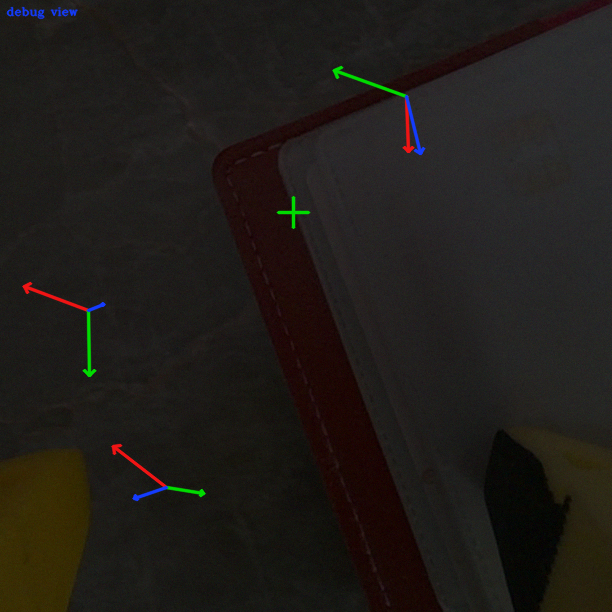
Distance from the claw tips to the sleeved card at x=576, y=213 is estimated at 5.6 cm.
